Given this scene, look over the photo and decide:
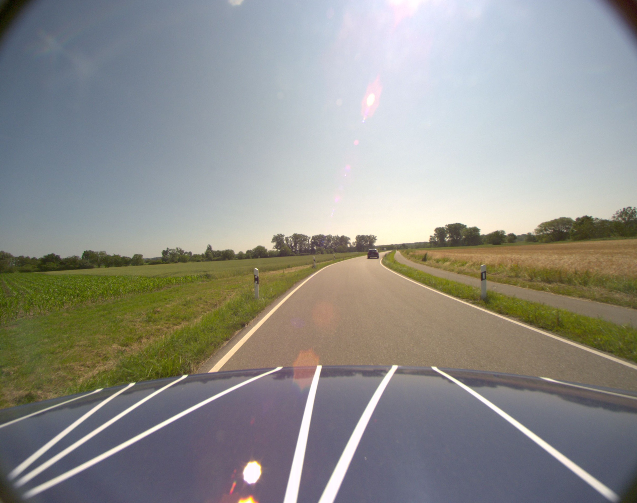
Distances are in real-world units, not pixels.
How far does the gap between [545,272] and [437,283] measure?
4.23 m

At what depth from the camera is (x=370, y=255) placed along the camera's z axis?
3668 centimetres

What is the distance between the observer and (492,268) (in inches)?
550

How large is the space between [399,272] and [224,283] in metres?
13.6

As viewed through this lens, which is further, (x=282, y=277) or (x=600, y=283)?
(x=282, y=277)

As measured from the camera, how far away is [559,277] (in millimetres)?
8995

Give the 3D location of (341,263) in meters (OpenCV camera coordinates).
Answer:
(2.69, 1.16, 28.17)

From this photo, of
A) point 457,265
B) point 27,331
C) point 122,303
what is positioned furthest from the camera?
point 457,265

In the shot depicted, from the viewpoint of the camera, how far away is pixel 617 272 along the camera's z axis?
335 inches

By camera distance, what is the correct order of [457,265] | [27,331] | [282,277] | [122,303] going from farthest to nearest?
[457,265], [282,277], [122,303], [27,331]

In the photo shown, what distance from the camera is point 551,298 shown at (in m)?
7.96

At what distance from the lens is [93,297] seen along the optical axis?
1238 cm

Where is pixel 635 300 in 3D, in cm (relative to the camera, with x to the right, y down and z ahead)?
(929, 136, 658)

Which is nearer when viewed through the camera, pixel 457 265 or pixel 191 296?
pixel 191 296

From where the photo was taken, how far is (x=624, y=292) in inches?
274

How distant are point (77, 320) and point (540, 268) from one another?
20241 mm

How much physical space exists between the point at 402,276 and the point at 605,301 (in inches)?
313

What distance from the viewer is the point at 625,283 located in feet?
24.8

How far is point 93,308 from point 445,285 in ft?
52.7

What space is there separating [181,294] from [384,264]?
760 inches

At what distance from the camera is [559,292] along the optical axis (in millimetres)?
8198

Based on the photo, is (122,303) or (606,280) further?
(122,303)

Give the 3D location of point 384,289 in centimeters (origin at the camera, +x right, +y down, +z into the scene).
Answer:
(276, 152, 954)
